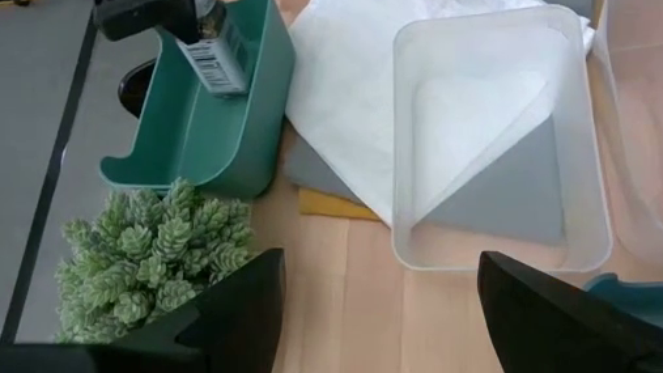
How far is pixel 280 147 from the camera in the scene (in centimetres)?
40.5

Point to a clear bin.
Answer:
[496,127]

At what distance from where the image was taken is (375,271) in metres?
0.343

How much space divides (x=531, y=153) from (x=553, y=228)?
0.199 ft

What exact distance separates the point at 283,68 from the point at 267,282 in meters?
0.335

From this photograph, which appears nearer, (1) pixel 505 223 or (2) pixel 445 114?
(1) pixel 505 223

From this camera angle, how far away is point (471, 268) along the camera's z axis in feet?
0.994

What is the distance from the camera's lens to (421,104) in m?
0.372

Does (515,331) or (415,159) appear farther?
(415,159)

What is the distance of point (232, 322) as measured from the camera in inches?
2.67

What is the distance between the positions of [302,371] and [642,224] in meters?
0.276

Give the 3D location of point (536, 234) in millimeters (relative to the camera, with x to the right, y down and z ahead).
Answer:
(154, 36, 316)

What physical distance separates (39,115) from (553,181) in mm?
2275

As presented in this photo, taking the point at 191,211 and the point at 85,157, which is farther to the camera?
the point at 85,157

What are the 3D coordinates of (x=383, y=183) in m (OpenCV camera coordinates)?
(0.043, -0.002, 0.349)

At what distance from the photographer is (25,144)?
6.339ft

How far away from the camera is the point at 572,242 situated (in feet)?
0.962

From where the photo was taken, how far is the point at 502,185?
1.090ft
